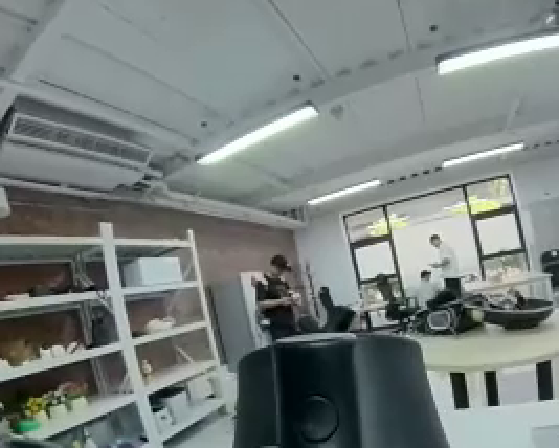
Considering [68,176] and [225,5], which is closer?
[225,5]

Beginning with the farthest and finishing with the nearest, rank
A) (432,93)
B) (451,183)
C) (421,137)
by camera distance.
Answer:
(451,183) > (421,137) > (432,93)

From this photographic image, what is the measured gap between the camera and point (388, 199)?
547.2 centimetres

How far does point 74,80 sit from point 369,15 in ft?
6.911

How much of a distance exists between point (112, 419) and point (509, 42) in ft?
14.496

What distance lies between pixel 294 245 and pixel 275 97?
4.000m

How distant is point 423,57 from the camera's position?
2.374 m

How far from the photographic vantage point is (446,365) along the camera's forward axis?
0.970 meters

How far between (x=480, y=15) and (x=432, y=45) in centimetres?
45.1

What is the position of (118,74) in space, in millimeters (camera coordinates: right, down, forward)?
(-1179, -1116, 2224)

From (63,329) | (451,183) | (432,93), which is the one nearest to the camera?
(63,329)

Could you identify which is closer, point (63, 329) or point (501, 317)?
point (501, 317)

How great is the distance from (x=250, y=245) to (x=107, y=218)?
248.0cm

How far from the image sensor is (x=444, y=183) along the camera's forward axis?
16.634 ft

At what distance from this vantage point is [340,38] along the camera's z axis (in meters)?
2.267

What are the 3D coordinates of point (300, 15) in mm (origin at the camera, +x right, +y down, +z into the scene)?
(104, -1403, 2022)

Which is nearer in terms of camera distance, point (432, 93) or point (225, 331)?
point (432, 93)

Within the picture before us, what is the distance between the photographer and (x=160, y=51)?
2125 millimetres

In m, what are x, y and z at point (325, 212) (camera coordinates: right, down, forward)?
(0.852, -0.227, 5.939)

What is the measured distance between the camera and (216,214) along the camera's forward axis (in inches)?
188.26

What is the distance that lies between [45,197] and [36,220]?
0.252 metres

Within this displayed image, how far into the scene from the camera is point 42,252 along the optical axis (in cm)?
231.8

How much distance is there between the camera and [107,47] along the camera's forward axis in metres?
1.951
